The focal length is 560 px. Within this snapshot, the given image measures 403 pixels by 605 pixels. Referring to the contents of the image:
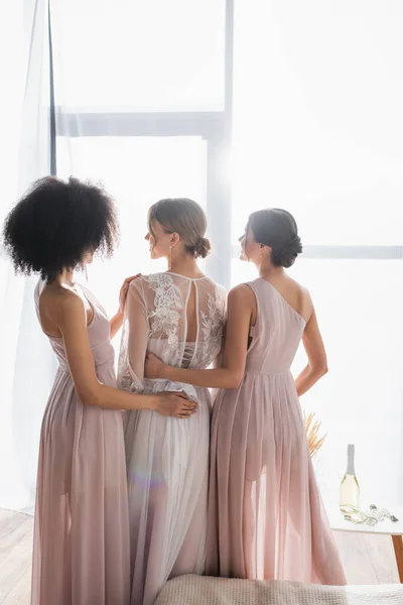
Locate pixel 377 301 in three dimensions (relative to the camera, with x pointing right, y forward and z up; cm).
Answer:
(99, 317, 0)

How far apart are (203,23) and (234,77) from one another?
0.32 m

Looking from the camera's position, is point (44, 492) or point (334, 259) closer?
point (44, 492)

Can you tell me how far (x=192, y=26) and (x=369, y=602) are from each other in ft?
9.05

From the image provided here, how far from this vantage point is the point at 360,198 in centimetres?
310

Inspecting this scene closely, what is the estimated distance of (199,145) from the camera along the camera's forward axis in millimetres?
3098

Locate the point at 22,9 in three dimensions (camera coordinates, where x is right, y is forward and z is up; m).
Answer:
(-0.99, 3.13, 1.62)

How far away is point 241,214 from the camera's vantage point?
3152 millimetres

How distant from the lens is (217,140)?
122 inches

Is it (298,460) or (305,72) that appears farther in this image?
(305,72)

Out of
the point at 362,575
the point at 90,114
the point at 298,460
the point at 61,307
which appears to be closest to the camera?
the point at 61,307

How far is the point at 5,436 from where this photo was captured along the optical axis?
10.9 ft

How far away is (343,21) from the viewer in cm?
297

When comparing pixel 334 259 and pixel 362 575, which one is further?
pixel 334 259

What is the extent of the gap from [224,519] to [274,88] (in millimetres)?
2205

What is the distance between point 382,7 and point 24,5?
1911mm

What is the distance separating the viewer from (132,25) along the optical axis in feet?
9.93

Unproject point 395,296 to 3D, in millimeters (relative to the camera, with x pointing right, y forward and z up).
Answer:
(1088, 3162, 31)

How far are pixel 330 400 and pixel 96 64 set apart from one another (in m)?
2.28

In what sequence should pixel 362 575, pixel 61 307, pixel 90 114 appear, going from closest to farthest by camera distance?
1. pixel 61 307
2. pixel 362 575
3. pixel 90 114

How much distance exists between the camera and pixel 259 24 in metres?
3.00

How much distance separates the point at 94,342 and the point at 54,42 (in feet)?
6.41

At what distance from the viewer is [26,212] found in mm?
1771
